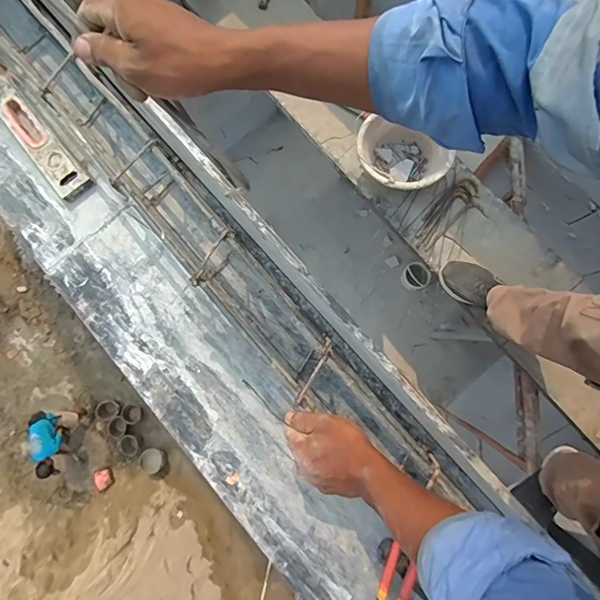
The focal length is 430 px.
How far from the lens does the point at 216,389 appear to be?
2.360 ft

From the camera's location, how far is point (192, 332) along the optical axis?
72.9cm

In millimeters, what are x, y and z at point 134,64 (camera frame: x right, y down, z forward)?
(-125, -179, 307)

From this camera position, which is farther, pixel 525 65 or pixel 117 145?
pixel 117 145

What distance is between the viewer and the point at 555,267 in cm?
120.7

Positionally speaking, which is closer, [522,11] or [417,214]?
[522,11]

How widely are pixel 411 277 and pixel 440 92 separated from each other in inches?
103.16

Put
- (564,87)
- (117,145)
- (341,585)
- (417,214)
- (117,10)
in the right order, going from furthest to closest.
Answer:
(417,214) > (117,145) > (341,585) > (117,10) > (564,87)

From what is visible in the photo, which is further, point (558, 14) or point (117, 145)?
point (117, 145)

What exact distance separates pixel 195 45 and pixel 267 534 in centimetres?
67.0

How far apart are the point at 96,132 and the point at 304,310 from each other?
50.1cm

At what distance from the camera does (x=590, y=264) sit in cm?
151.8

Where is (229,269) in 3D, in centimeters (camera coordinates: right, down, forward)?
(-12.0, -5.5, 73.4)

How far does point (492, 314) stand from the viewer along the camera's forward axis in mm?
1054

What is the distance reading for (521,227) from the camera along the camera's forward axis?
1.220 meters

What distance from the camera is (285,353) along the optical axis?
71.5 centimetres

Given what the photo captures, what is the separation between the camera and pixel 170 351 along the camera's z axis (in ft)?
2.393

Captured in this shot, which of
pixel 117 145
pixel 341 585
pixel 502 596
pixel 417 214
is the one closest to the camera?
pixel 502 596

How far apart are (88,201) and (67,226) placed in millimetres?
57

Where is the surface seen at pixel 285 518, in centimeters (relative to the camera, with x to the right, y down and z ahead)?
(-2.1, 32.8, 69.6)

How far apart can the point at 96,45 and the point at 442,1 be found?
10.48 inches

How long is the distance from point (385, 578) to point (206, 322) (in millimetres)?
463

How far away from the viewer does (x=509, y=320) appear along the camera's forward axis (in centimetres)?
103.1
